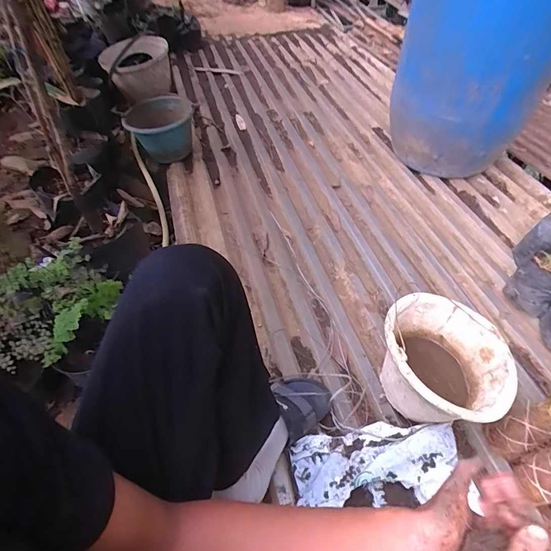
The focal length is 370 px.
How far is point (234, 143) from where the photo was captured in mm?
1461

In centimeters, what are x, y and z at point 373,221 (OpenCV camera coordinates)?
(31.1, -17.1, 117.2)

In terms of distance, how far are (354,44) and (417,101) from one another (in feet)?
4.376

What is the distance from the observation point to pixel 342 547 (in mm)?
352

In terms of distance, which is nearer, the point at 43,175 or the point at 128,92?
the point at 43,175

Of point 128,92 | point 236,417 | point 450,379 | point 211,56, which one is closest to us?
point 236,417

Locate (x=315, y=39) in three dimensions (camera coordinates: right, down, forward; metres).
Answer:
(0.245, -1.458, 2.275)

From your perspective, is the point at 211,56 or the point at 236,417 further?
the point at 211,56

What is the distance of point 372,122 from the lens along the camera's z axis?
1572 mm

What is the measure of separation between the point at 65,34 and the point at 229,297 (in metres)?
1.661

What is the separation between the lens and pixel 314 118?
1.554 meters

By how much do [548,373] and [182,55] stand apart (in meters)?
2.086

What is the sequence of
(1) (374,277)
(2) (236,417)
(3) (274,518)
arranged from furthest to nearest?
(1) (374,277) → (2) (236,417) → (3) (274,518)

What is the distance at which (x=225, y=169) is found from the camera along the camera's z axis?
1355 millimetres

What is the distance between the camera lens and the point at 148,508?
35.3 centimetres

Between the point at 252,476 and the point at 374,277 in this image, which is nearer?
the point at 252,476

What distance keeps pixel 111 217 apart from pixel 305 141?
0.853 metres

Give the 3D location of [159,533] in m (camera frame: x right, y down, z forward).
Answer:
(-0.111, 0.246, 0.352)

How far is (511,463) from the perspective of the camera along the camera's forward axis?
68.1 cm

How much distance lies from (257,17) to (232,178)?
1609 millimetres

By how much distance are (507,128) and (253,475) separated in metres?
1.177

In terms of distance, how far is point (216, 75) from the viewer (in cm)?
176.5

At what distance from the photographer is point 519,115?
107.8 centimetres
